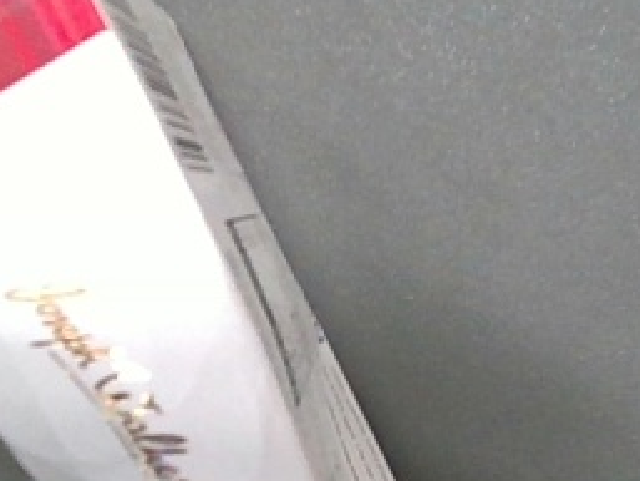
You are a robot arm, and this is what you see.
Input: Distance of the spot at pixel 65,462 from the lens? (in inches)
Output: 4.2 in
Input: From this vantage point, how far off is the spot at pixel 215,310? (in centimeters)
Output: 10.8 cm
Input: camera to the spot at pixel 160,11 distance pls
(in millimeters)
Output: 191 mm
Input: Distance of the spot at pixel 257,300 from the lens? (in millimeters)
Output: 124 mm
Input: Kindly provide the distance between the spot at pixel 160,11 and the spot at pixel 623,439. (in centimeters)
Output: 12.8 cm
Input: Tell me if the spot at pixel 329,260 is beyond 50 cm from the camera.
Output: Nope
